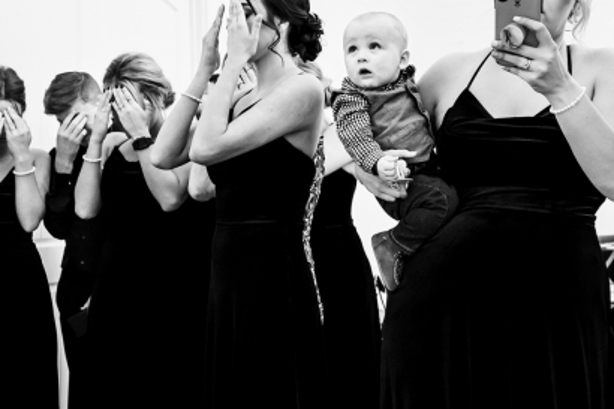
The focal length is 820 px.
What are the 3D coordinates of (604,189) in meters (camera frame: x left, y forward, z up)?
(-0.51, 1.37, 0.03)

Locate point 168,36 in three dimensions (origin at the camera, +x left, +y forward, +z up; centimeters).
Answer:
(78, 461, 94)

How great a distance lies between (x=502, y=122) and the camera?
1.44 m

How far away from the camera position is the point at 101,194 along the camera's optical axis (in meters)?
2.98

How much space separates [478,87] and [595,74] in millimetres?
215

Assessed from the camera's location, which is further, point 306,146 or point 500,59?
point 306,146

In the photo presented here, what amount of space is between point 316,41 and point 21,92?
4.03 ft

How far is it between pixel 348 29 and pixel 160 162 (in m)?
0.68

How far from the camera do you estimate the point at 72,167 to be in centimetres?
310

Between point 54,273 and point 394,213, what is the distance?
93.2 inches

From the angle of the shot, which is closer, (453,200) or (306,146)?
(453,200)

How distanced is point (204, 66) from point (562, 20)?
121 centimetres

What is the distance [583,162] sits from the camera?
1353 mm

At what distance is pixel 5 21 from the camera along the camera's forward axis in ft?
11.2

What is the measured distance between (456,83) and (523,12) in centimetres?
29

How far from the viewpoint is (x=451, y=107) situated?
1.53 meters

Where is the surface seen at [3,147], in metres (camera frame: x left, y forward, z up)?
(1.08, 2.97, 0.20)

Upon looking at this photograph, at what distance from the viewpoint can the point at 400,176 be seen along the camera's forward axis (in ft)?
5.18

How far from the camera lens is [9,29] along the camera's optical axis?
11.3ft

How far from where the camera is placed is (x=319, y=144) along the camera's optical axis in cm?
239
